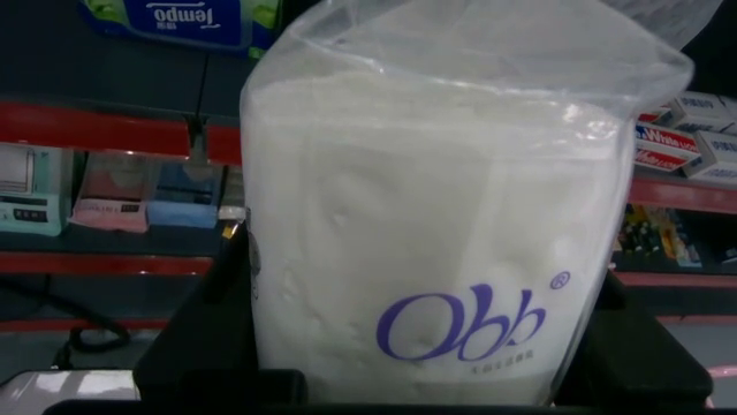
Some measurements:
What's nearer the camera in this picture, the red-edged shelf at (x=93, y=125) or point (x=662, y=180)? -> The nearer one is the red-edged shelf at (x=93, y=125).
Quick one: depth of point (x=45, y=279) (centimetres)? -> About 92.0 centimetres.
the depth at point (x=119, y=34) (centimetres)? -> Close to 35.2 centimetres.
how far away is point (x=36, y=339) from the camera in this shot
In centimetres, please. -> Somewhere near 96.2 centimetres.
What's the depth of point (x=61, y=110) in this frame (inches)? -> Around 12.8 inches.
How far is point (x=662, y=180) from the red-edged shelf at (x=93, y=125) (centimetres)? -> approx 65.6 centimetres
